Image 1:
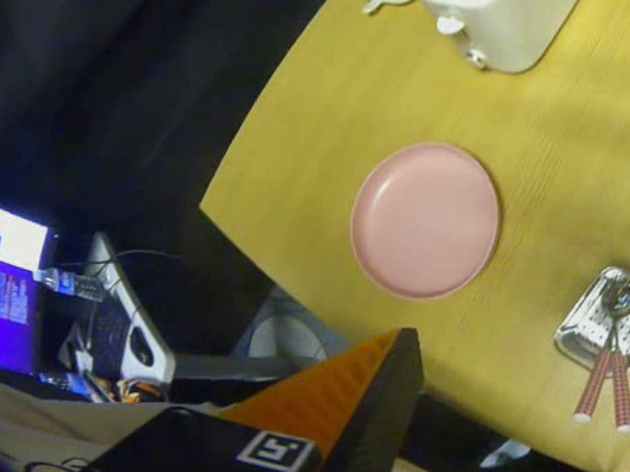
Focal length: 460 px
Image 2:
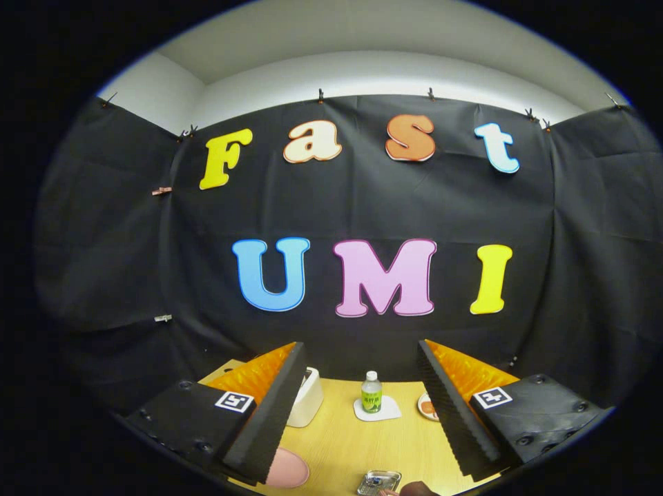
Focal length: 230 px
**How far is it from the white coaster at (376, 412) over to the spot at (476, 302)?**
54.1 centimeters

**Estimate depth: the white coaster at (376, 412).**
50.2 centimeters

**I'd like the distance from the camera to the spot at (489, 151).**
63.5 centimeters

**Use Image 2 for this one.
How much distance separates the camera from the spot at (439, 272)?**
67.5 centimeters

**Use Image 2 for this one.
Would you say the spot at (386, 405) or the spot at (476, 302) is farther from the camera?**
The spot at (476, 302)

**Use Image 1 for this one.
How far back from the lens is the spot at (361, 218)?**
59.2 centimeters

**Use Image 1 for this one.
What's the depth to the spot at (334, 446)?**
9.7 centimeters

